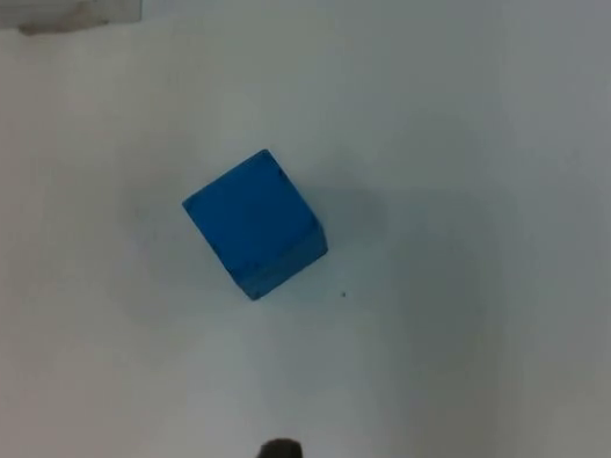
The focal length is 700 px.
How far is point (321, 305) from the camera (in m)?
0.372
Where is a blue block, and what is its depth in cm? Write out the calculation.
Pixel: (251, 213)
Opposite edges: (223, 174), (293, 274)
Size in the image = sqrt((293 - 223)^2 + (274 - 174)^2) = 122 px
Real size ≈ 6.2 cm
Depth = focal length * real size / size in the image = 700 * 6.2 / 122 = 35.6 cm
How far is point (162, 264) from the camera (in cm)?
38.3
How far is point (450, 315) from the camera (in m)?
0.367
